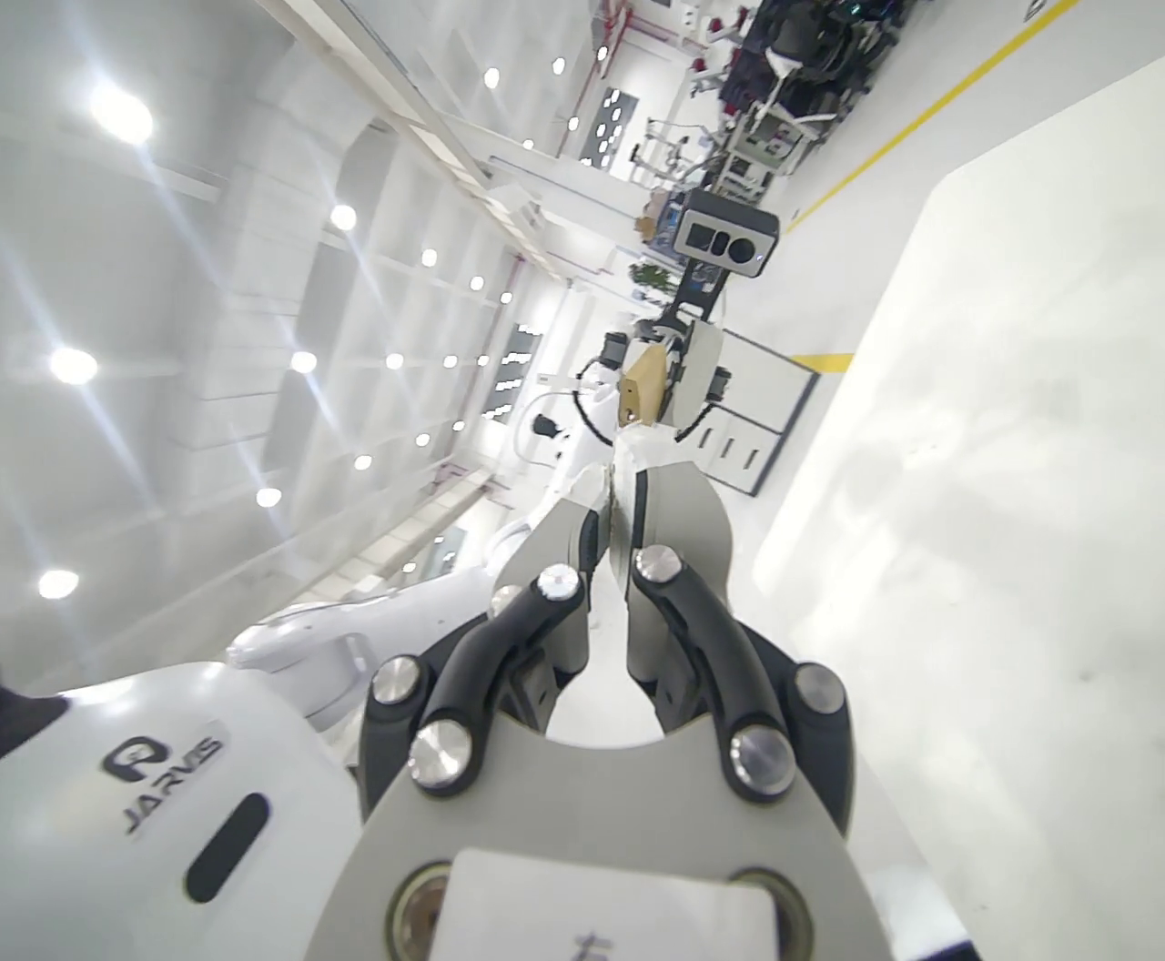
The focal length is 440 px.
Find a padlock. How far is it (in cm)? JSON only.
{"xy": [643, 387], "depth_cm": 21.9}
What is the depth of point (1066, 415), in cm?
28.1
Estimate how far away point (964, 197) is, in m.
0.478
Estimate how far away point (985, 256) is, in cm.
41.7
